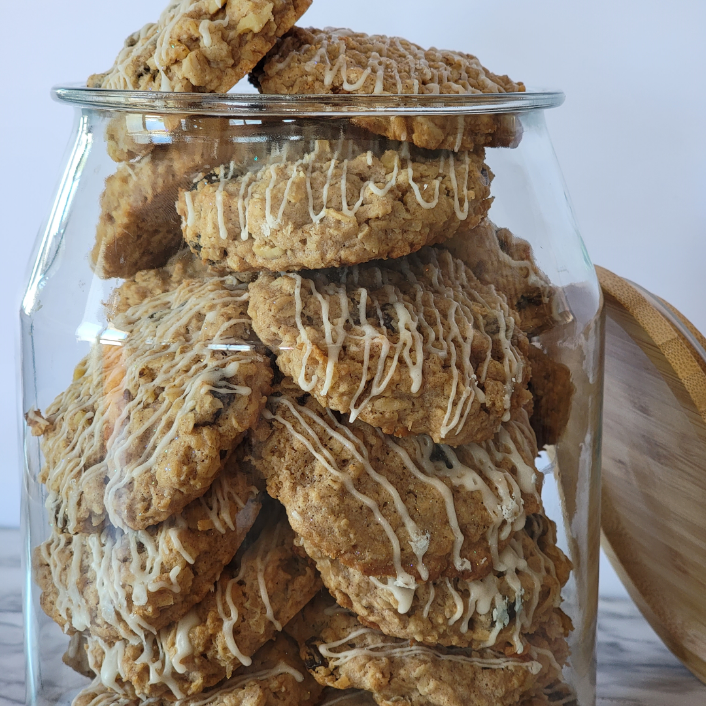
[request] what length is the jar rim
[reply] about 12.2 cm
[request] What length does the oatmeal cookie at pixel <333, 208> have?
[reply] about 7.4 cm
